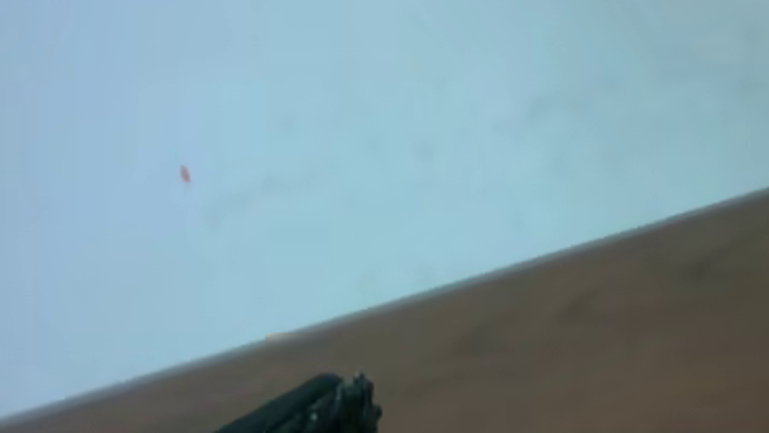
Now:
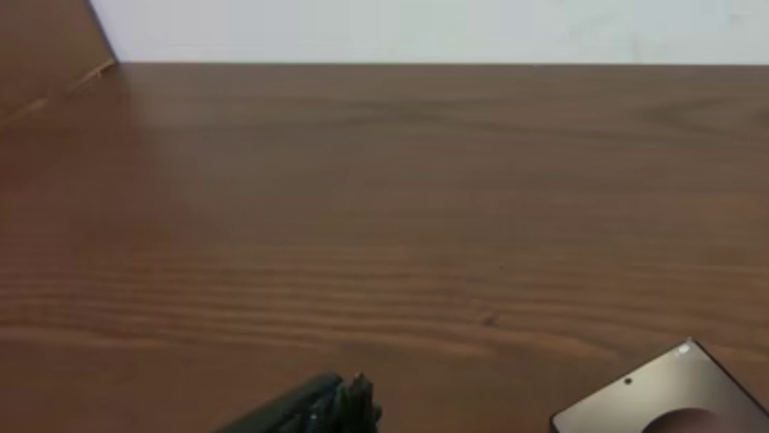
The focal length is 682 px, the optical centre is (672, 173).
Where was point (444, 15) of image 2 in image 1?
[213, 308]
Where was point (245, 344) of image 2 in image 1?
out of view
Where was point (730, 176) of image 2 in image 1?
[542, 395]
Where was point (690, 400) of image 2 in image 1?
out of view
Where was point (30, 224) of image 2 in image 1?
out of view
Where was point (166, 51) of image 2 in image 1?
out of view
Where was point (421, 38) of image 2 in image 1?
[193, 338]
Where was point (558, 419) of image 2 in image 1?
out of view
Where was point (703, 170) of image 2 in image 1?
[516, 397]
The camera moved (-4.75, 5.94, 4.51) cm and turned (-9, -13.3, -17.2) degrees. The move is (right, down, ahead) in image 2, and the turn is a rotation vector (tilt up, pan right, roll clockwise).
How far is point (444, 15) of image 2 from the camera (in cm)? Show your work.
In image 1: (213, 308)
Lens distortion: small
Corrected for the turn = (213, 308) rotated by (9, 13.3, 17.2) degrees = (413, 89)
Disparity in y = 89 - 15 = 74 px
Pixels from centre = 89 - 173 = -84 px
Depth = (focal length · move down - pixels from centre · move ahead) / disparity = (682 · 5.94 - (-84) · 4.51) / 74 = (4051.08 - (-378.84)) / 74 = 4429.92 / 74 = 59.9 cm
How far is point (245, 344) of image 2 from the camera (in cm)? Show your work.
In image 1: out of view, so can't triangulate
Estimated depth ≈ 32.9 cm
